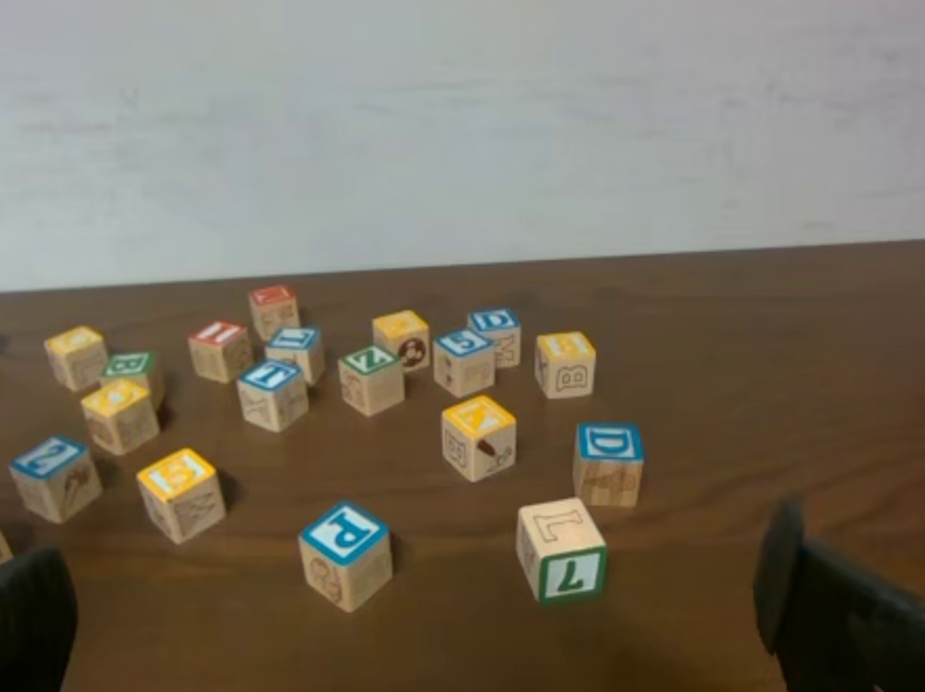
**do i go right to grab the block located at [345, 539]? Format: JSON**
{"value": false}

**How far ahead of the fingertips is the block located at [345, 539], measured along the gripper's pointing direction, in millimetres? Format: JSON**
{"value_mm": 164}

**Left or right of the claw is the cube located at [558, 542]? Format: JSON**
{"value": "right"}

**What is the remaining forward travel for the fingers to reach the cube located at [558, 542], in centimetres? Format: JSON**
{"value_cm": 16.1}

